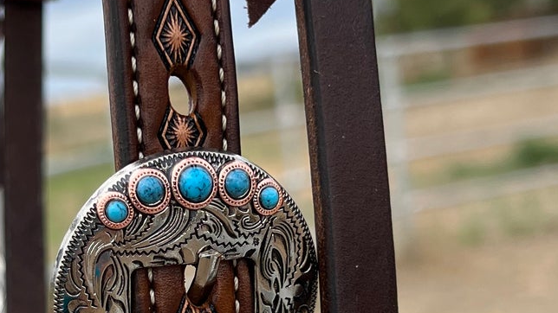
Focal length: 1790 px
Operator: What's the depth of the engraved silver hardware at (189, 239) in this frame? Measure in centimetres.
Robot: Estimated at 40.2cm.
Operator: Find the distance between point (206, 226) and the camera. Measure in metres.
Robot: 0.403m.
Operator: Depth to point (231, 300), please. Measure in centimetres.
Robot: Depth: 41.4cm.
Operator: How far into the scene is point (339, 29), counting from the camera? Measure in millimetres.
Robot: It's roughly 415mm from the lens.
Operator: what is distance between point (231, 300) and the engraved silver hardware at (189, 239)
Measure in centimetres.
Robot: My estimate is 2.1cm.
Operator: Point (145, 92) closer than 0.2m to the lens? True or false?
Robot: False
